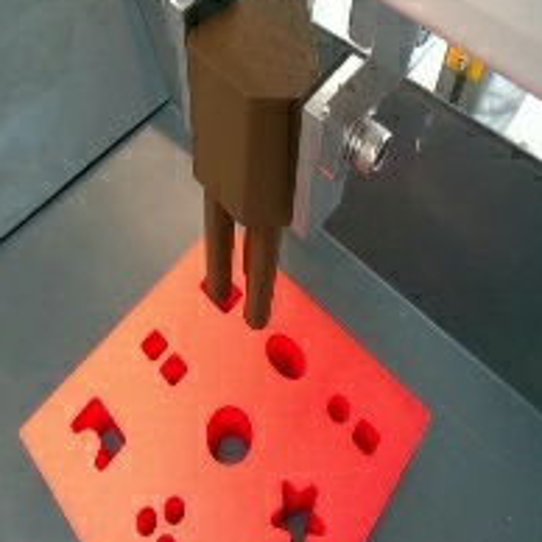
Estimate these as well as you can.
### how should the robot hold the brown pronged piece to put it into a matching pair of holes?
grip its sides firmly, prongs pointing down

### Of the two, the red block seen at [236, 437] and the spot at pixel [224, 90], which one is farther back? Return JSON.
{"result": "red block seen at [236, 437]"}

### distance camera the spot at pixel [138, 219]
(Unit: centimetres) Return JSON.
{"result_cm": 48.3}

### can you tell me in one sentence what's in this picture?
a brown two-pronged piece clamped in a metal gripper is held over a red board with variously shaped holes, on a grey surface.

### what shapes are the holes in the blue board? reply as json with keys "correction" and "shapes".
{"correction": "the board is red, not blue", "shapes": ["round", "oval", "square", "star", "irregular notched shape"]}

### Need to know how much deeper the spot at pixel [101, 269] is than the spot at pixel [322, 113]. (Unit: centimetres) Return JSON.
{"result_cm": 34.2}

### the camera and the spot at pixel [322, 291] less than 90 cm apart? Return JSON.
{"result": true}

